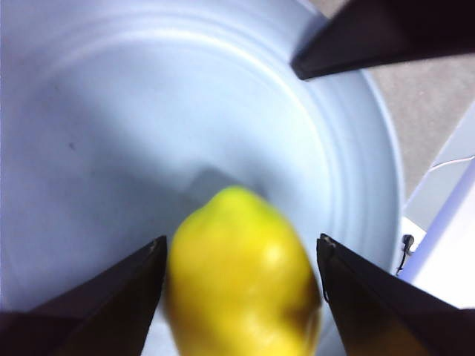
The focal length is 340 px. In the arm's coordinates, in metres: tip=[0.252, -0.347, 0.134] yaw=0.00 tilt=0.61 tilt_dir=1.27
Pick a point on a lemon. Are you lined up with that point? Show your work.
Lemon: at (241, 279)
Going straight down, the gripper lands at: (242, 246)
Offset right in the picture ≈ -0.005 m
Offset up in the picture ≈ -0.010 m
Picture right, in the arm's axes = (cos(yaw), sin(yaw)) = (cos(0.00), sin(0.00)) = (1.000, 0.000)
Picture up, in the arm's axes = (-sin(yaw), cos(yaw)) = (0.000, 1.000)
Move = offset right × picture right + offset up × picture up = -0.005 × (1.000, 0.000) + (-0.010) × (0.000, 1.000) = (-0.005, -0.010) m
New position = tip + move = (0.252, -0.347) + (-0.005, -0.010) = (0.247, -0.357) m
Distance to move = √((-0.005)² + (-0.010)²) = 0.011 m
Lined up (within 0.02 m)? 0.011 < 0.02, so yes
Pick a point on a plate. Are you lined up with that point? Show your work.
Plate: at (133, 126)
Going straight down, the gripper lands at: (242, 246)
Offset right in the picture ≈ -0.049 m
Offset up in the picture ≈ 0.062 m
Picture right, in the arm's axes = (cos(yaw), sin(yaw)) = (cos(0.00), sin(0.00)) = (1.000, 0.000)
Picture up, in the arm's axes = (-sin(yaw), cos(yaw)) = (0.000, 1.000)
Move = offset right × picture right + offset up × picture up = -0.049 × (1.000, 0.000) + 0.062 × (0.000, 1.000) = (-0.049, 0.062) m
New position = tip + move = (0.252, -0.347) + (-0.049, 0.062) = (0.203, -0.285) m
Distance to move = √((-0.049)² + 0.062²) = 0.079 m
Lined up (within 0.02 m)? 0.079 ≥ 0.02, so no
